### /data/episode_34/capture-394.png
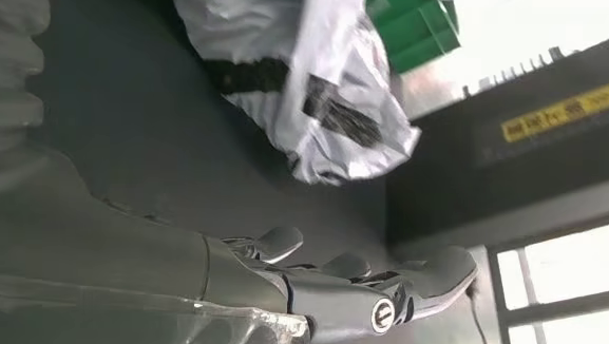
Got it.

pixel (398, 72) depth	66.5 centimeters
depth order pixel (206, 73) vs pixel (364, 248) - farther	Pixel (364, 248)
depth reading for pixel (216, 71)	27.8 centimeters
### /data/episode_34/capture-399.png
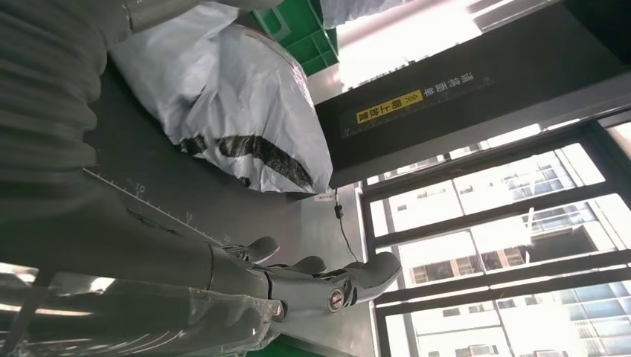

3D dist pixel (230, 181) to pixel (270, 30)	43.4 centimeters
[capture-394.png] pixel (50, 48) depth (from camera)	20.3 centimeters
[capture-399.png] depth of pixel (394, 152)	41.6 centimeters
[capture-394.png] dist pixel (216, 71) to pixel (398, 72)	44.2 centimeters
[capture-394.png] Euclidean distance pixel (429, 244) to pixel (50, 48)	30.5 centimeters
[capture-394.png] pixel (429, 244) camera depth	38.5 centimeters
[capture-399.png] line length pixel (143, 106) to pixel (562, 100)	43.2 centimeters
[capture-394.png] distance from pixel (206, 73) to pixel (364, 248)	18.4 centimeters
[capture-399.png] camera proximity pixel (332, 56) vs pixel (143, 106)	Pixel (143, 106)
